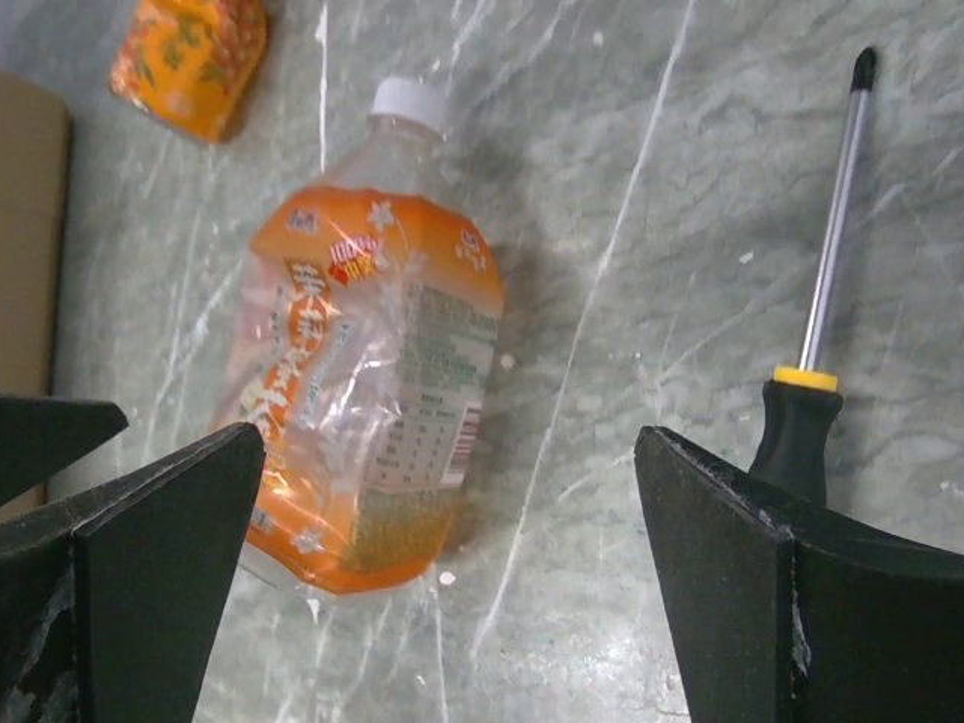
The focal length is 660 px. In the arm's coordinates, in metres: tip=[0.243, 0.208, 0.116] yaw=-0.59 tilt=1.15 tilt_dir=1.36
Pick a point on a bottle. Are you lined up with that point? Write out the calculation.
Bottle: pixel (371, 286)
Where the gripper would land if it went straight down: (644, 444)
Offset right in the picture: about -0.066 m
Offset up in the picture: about 0.054 m
Picture right, in the arm's axes = (cos(yaw), sin(yaw)) = (cos(-0.59), sin(-0.59)) = (0.831, -0.556)
Picture up, in the arm's axes = (-sin(yaw), cos(yaw)) = (0.556, 0.831)
Move = offset right * picture right + offset up * picture up = -0.066 * (0.831, -0.556) + 0.054 * (0.556, 0.831) = (-0.025, 0.082) m
New position = tip + move = (0.243, 0.208) + (-0.025, 0.082) = (0.218, 0.290) m
Distance to move = sqrt((-0.025)^2 + 0.082^2) = 0.086 m
Lined up (within 0.02 m)? 0.086 >= 0.02, so no
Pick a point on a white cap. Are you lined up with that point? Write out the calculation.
White cap: pixel (407, 98)
Where the gripper would land if it went straight down: (644, 444)
Offset right in the picture: about -0.073 m
Offset up in the picture: about 0.135 m
Picture right, in the arm's axes = (cos(yaw), sin(yaw)) = (cos(-0.59), sin(-0.59)) = (0.831, -0.556)
Picture up, in the arm's axes = (-sin(yaw), cos(yaw)) = (0.556, 0.831)
Move = offset right * picture right + offset up * picture up = -0.073 * (0.831, -0.556) + 0.135 * (0.556, 0.831) = (0.014, 0.153) m
New position = tip + move = (0.243, 0.208) + (0.014, 0.153) = (0.257, 0.361) m
Distance to move = sqrt(0.014^2 + 0.153^2) = 0.154 m
Lined up (within 0.02 m)? 0.154 >= 0.02, so no
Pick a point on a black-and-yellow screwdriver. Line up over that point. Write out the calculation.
Black-and-yellow screwdriver: pixel (802, 390)
Where the gripper would land if it went straight down: (644, 444)
Offset right in the picture: about 0.055 m
Offset up in the picture: about 0.015 m
Picture right, in the arm's axes = (cos(yaw), sin(yaw)) = (cos(-0.59), sin(-0.59)) = (0.831, -0.556)
Picture up, in the arm's axes = (-sin(yaw), cos(yaw)) = (0.556, 0.831)
Move = offset right * picture right + offset up * picture up = 0.055 * (0.831, -0.556) + 0.015 * (0.556, 0.831) = (0.054, -0.018) m
New position = tip + move = (0.243, 0.208) + (0.054, -0.018) = (0.297, 0.190) m
Distance to move = sqrt(0.054^2 + (-0.018)^2) = 0.057 m
Lined up to begin with (within 0.02 m)? 0.057 >= 0.02, so no
